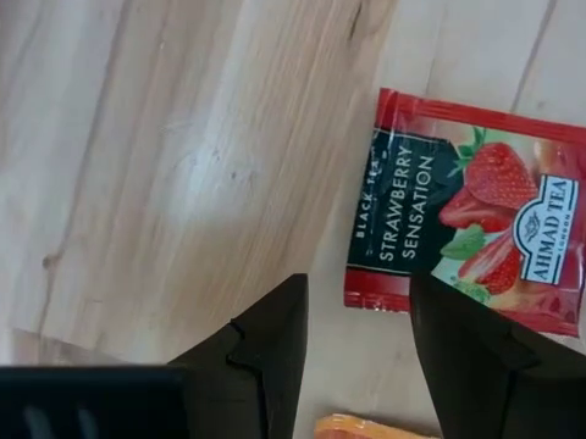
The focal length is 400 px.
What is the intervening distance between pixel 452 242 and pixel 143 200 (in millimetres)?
96

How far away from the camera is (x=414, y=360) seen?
125 mm

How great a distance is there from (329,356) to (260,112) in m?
0.080

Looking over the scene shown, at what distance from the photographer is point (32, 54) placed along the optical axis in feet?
0.409

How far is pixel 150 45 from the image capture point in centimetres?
12.2

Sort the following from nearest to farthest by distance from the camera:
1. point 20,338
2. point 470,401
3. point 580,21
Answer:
point 470,401
point 580,21
point 20,338

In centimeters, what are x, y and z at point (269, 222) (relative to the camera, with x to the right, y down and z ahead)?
(-0.7, 0.1, 12.5)

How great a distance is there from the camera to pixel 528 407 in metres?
0.052

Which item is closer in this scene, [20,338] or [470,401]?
[470,401]

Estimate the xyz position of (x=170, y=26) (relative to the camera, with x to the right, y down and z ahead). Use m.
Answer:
(-0.036, -0.058, 0.121)

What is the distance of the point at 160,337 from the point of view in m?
0.130

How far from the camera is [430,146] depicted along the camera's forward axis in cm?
11.6

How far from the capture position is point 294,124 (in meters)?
0.121

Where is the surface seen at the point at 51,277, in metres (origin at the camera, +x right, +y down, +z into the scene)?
(-0.076, 0.018, 0.130)

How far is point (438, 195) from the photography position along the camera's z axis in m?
0.117

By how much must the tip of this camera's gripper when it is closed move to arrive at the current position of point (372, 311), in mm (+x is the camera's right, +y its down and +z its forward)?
(6, 9, 17)

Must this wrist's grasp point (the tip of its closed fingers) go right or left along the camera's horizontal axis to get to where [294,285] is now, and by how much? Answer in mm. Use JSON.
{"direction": "left", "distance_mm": 19}

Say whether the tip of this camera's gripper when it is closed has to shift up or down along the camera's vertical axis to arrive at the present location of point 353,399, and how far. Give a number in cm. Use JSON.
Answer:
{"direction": "down", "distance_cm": 3.9}

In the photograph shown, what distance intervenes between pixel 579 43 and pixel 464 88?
0.038 m

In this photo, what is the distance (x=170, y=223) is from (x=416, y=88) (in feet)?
0.284

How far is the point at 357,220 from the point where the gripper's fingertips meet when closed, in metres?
0.023

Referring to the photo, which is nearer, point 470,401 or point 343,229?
point 470,401

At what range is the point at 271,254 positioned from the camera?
12.5 centimetres

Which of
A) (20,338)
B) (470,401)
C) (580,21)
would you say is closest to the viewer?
(470,401)

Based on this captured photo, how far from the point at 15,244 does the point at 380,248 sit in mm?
114

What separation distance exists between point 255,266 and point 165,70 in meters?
0.066
